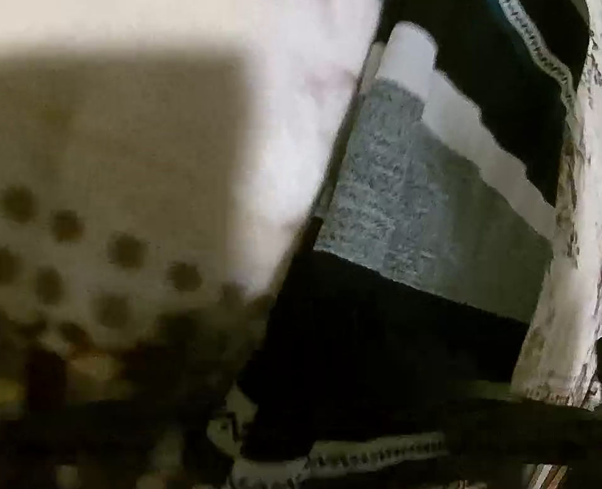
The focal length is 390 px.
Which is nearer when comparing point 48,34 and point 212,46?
point 48,34

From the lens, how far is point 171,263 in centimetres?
12.9

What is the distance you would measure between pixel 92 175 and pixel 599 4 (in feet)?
2.980

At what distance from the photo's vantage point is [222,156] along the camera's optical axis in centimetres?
13.4

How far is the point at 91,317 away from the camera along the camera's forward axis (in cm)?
11.4

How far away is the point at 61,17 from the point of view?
0.297 ft

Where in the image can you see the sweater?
(422, 190)

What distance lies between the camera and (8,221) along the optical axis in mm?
93

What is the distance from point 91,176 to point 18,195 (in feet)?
0.081

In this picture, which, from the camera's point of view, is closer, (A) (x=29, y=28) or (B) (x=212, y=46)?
(A) (x=29, y=28)

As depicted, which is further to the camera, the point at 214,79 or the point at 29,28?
the point at 214,79

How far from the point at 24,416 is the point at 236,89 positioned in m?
0.142

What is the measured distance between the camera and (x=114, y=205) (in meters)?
0.114

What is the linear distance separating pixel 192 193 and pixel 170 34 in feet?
0.185

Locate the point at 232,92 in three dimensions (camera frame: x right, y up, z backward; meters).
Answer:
(-0.025, 0.054, -0.132)

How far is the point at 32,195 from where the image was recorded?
3.83 inches

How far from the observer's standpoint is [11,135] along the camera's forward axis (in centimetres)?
9.0

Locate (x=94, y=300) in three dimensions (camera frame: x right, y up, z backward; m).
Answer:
(-0.067, -0.019, -0.114)
